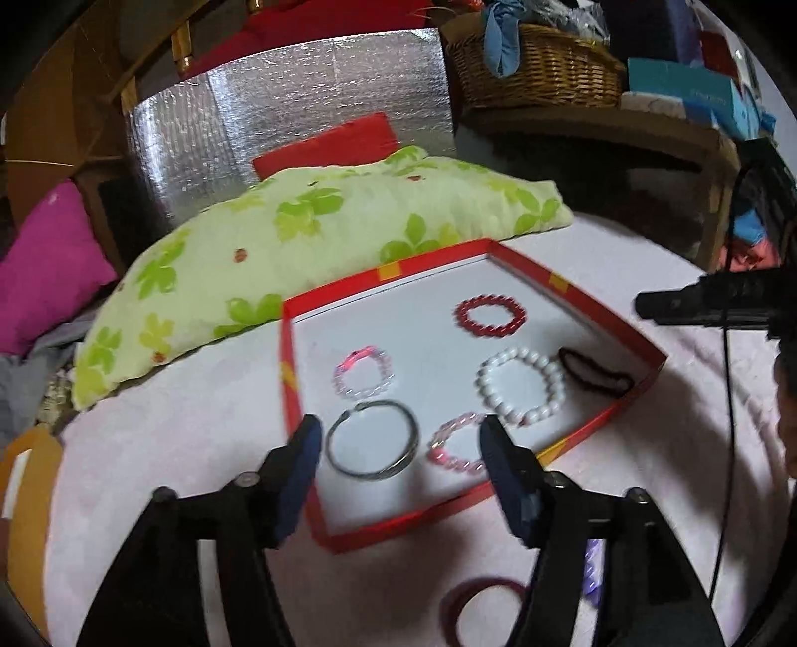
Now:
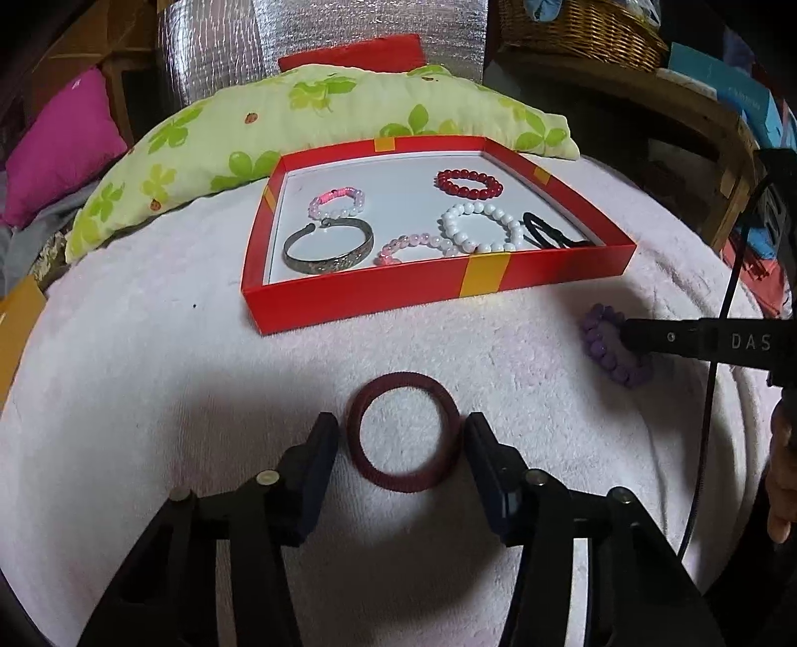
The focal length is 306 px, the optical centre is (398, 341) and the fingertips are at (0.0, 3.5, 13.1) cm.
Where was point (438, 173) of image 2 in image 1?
[456, 308]
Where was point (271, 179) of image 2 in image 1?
[281, 340]
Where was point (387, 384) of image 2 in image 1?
[475, 588]
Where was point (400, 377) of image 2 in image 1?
[484, 581]
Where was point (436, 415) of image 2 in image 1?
[515, 603]
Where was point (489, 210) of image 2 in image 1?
[522, 353]
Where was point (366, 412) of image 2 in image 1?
[460, 614]
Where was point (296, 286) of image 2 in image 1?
[368, 532]
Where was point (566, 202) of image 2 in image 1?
[589, 312]
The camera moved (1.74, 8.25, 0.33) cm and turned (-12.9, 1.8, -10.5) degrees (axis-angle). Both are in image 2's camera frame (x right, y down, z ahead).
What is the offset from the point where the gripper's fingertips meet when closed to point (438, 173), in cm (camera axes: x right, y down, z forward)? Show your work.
Same point in image 1: (456, 308)
Lens distortion: too large to triangulate
Depth by eye ≈ 26.9 cm
Right of the camera ≈ 3.9 cm
Down from the camera ≈ -16.6 cm
From the fingertips = (right, down, depth) - fingertips = (3.9, -16.6, 26.9) - (0.0, 3.5, 13.1) = (3.9, -20.1, 13.8) cm
Would closing now pinch that exact spot? no
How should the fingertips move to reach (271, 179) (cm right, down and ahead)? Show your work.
Same point in image 1: (281, 340)
Lens distortion: too large to triangulate
Depth by eye ≈ 24.1 cm
Right of the camera ≈ -12.0 cm
Down from the camera ≈ -15.3 cm
From the fingertips = (right, down, depth) - fingertips = (-12.0, -15.3, 24.1) - (0.0, 3.5, 13.1) = (-12.0, -18.8, 11.0) cm
Would closing now pinch that exact spot? no
